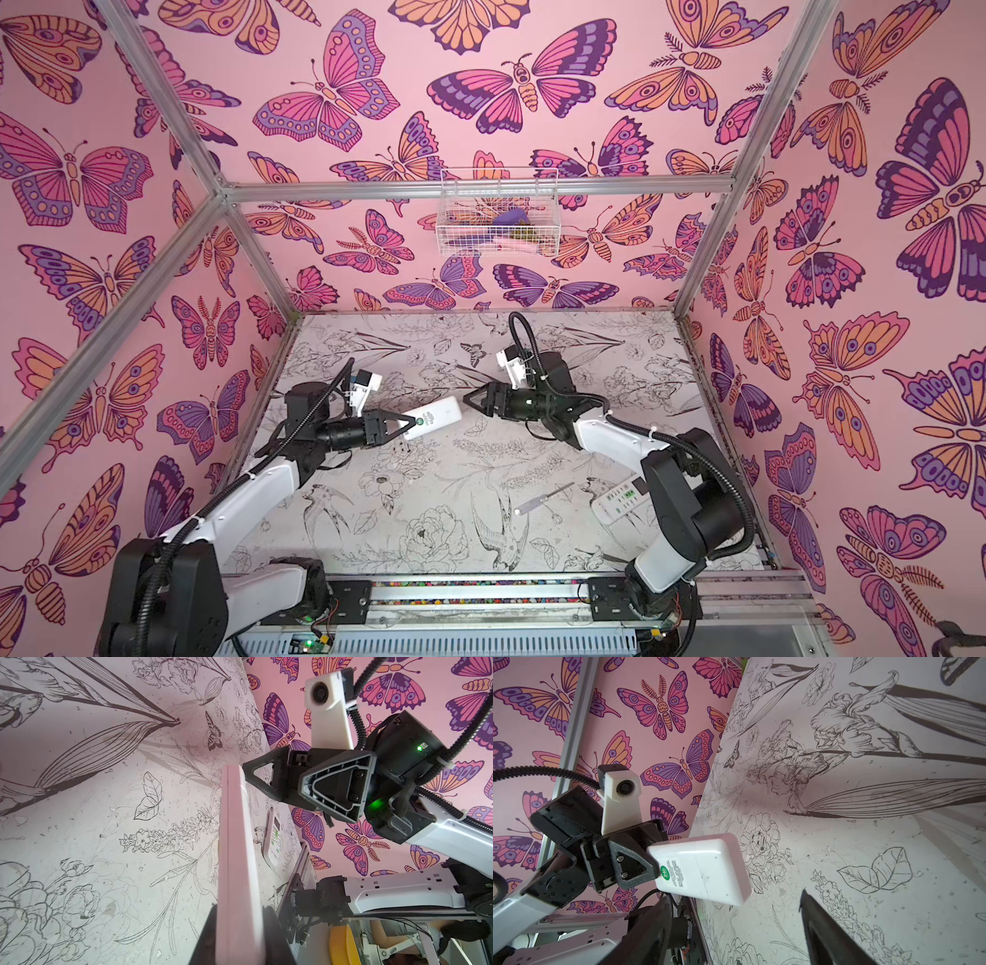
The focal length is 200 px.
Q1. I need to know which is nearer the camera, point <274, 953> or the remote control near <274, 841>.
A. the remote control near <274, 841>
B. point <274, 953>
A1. B.

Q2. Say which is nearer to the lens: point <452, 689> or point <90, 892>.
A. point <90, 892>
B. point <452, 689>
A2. A.

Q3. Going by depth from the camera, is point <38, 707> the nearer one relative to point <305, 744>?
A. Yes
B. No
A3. A.

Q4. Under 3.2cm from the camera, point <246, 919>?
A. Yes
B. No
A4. B.

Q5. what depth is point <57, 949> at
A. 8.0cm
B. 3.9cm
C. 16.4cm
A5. C.

